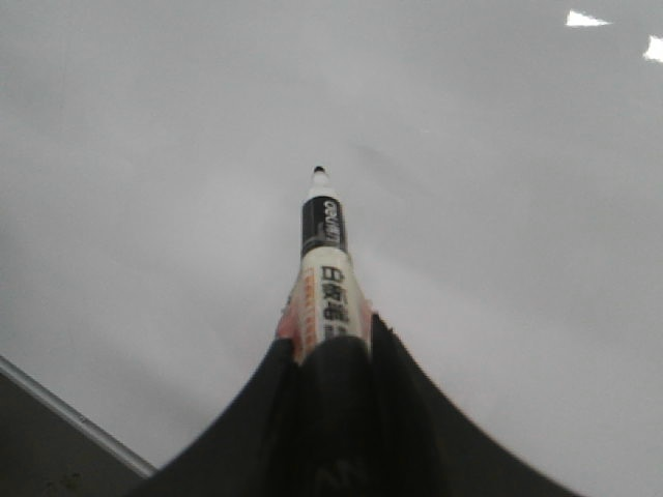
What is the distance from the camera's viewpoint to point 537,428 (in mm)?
256

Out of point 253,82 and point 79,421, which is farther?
point 79,421

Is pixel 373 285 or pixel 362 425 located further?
pixel 373 285

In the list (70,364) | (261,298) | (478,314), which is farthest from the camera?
(70,364)

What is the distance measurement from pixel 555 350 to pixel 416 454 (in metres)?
0.195

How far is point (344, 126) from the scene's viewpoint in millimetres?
251

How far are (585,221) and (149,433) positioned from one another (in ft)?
1.137

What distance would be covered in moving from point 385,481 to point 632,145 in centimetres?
18.6

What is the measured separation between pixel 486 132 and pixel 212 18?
0.506 ft

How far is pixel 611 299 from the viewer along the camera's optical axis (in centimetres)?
22.1

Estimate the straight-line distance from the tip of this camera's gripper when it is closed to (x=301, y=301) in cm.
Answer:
2.0

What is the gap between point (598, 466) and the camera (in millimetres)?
248

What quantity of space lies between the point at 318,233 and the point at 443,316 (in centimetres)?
13.5

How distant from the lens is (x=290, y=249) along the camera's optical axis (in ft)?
0.962

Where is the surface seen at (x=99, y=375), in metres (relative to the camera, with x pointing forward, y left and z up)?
(0.405, 0.180, -0.109)

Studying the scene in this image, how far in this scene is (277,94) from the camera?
265 millimetres

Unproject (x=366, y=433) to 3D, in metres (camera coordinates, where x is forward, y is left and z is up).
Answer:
(0.077, -0.006, -0.029)

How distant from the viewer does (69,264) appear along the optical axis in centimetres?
37.9

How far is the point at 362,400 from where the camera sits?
85 millimetres

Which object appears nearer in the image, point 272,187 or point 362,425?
point 362,425

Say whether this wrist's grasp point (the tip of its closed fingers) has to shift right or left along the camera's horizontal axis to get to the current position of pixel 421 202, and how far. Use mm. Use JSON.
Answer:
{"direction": "right", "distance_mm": 42}

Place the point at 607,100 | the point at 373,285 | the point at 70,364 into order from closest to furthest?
the point at 607,100, the point at 373,285, the point at 70,364

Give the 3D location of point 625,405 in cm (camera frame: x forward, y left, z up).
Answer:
(23.3, -13.4, -7.6)

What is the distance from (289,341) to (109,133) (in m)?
0.263

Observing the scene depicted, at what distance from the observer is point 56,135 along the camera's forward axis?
346mm

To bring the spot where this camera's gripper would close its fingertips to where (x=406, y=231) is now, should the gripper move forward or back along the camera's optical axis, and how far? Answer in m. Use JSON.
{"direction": "forward", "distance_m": 0.137}

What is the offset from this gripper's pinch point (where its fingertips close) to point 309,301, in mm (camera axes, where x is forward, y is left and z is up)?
(4, 8, 16)
